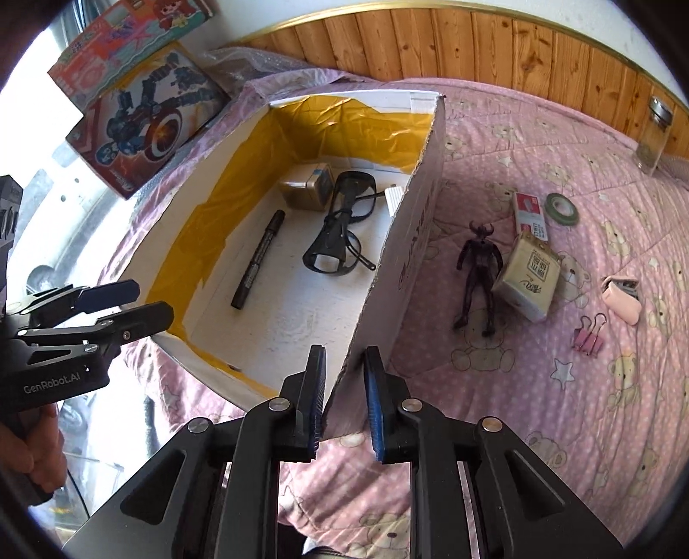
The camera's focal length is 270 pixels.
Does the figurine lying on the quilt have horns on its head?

Yes, it does.

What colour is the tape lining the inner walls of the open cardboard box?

The tape is yellow-orange.

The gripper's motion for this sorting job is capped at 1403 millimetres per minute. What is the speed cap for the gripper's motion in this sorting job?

The speed cap is 1403 millimetres per minute.

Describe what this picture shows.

Black gripper jaws are held over a patterned quilt, where an open box holding a pen and a black corded item sits beside a small figurine, little boxes and other small objects.

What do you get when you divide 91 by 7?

Thirteen

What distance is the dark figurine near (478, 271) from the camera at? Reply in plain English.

That's 0.226 m.

